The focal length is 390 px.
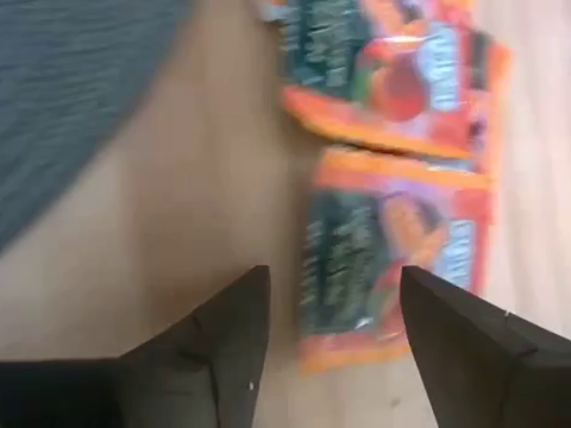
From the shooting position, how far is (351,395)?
12.0 centimetres

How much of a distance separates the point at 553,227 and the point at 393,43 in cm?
11.3

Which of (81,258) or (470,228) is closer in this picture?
(81,258)

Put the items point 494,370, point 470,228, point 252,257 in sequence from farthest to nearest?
point 470,228, point 252,257, point 494,370

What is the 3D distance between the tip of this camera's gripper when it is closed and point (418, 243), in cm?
3.3

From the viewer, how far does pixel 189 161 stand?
0.107 metres

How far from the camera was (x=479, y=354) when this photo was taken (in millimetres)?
67

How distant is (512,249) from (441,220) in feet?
0.160

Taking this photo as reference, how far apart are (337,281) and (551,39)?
0.163 meters

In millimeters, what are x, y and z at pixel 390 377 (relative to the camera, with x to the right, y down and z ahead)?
(35, 54, 126)

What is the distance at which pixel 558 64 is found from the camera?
17.6 centimetres

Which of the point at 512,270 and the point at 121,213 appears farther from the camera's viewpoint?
the point at 512,270

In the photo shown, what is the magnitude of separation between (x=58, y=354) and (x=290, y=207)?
0.070 metres

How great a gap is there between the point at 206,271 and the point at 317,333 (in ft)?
0.123

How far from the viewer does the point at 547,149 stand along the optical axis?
167 millimetres

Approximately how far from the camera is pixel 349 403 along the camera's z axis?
0.119m

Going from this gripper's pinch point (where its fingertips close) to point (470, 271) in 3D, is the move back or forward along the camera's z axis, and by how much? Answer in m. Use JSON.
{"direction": "forward", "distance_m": 0.026}

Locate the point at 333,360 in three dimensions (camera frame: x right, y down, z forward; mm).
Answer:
(15, 44, 115)

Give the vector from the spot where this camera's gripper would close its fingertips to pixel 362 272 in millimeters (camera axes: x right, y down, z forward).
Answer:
(8, -1, 8)

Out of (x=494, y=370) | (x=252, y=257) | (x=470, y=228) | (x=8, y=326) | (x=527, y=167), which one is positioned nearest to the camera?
(x=494, y=370)

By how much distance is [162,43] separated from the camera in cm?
10.4

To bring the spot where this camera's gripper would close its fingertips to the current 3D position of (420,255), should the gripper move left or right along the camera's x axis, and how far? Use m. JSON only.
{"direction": "right", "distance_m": 0.028}

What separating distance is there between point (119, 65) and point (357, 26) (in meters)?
0.069

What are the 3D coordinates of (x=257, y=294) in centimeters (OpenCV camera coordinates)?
(-0.6, 1.8, 8.5)

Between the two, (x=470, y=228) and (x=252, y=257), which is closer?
(x=252, y=257)

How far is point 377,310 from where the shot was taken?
12.1cm

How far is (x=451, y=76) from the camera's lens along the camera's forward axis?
0.136 metres
